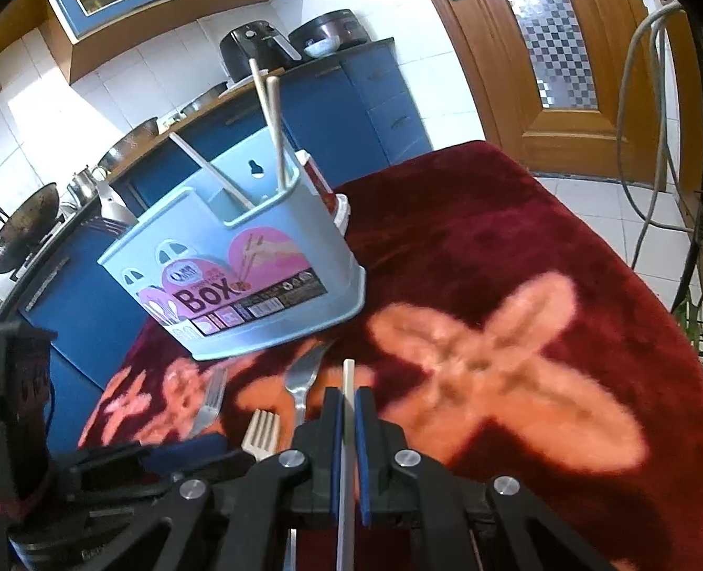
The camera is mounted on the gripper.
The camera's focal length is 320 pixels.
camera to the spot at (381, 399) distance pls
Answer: 16.8cm
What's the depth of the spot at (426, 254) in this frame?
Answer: 25.9cm
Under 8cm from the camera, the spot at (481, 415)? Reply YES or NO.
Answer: NO
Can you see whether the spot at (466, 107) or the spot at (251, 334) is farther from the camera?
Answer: the spot at (466, 107)
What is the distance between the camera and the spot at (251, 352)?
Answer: 26.2cm
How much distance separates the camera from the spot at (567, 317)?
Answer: 15.7cm
